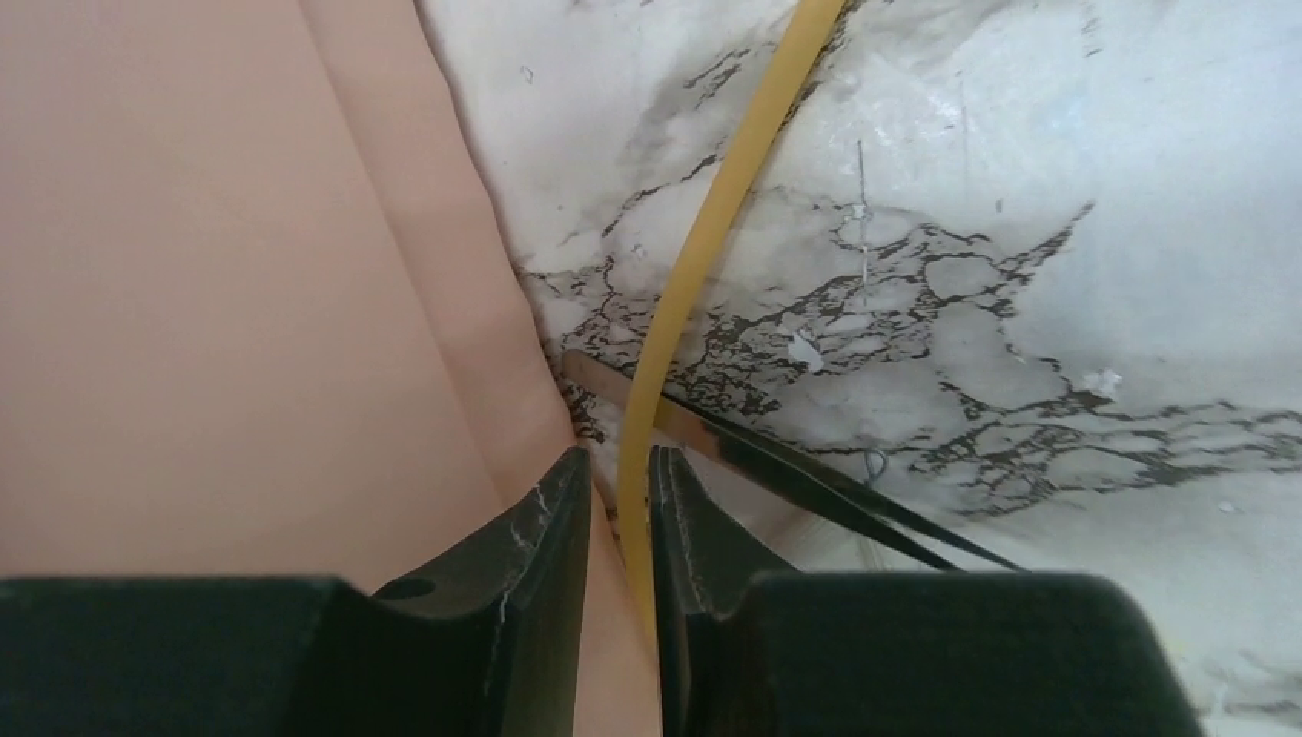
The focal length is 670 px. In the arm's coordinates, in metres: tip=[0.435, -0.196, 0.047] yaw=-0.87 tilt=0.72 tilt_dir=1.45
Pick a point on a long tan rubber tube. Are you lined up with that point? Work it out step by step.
Long tan rubber tube: at (806, 34)
Where the gripper would land if it went straight down: (672, 424)
Error right in the picture: about 0.028 m
Error up in the picture: about 0.086 m
Picture right, in the arm's axes = (cos(yaw), sin(yaw)) = (cos(-0.87), sin(-0.87)) = (0.645, -0.764)
Picture up, in the arm's axes = (-sin(yaw), cos(yaw)) = (0.764, 0.645)
Move = error right * picture right + error up * picture up = 0.028 * (0.645, -0.764) + 0.086 * (0.764, 0.645) = (0.084, 0.034) m
New position = tip + move = (0.435, -0.196) + (0.084, 0.034) = (0.519, -0.162) m
Distance to move = sqrt(0.084^2 + 0.034^2) = 0.091 m
Lined up (within 0.02 m)? 0.091 >= 0.02, so no
